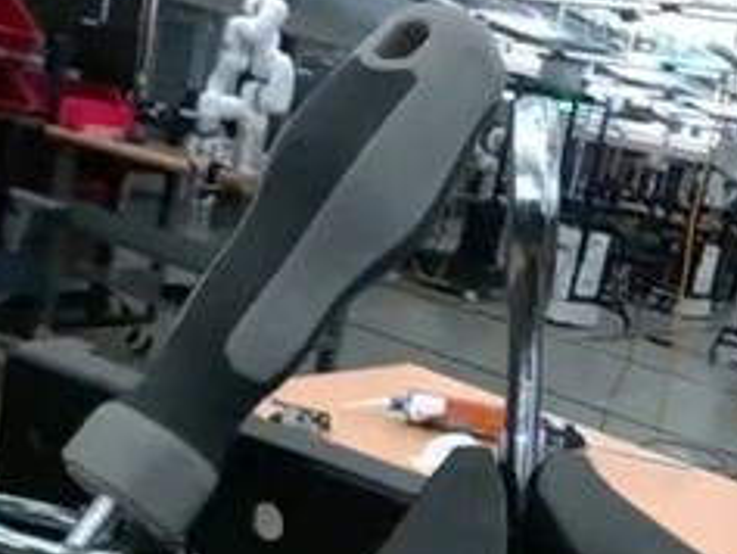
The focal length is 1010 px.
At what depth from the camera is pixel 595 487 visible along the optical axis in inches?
3.61

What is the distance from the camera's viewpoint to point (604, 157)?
5540 mm

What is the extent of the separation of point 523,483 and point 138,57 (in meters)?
4.761

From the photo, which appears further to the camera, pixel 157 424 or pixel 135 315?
pixel 135 315

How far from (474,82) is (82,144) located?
3.806m

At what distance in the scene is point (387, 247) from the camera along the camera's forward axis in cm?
21.6

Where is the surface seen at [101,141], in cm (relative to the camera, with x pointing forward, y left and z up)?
(376.4, 98.1, 49.5)

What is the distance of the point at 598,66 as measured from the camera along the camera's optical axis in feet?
18.148

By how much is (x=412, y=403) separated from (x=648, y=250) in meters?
4.077

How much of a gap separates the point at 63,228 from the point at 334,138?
396.0cm

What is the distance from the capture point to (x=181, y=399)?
21.2 cm

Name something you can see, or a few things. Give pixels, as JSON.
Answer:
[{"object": "thin silver wrench", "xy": [520, 284]}]

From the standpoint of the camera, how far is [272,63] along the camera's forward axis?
3.330 meters

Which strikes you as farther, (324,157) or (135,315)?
(135,315)

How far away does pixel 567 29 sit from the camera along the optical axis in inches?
219.84

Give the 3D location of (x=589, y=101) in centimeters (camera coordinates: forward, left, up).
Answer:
(557.3, -123.7, 97.4)

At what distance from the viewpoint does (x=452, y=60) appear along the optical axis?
0.217 metres

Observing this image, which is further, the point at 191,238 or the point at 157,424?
the point at 191,238
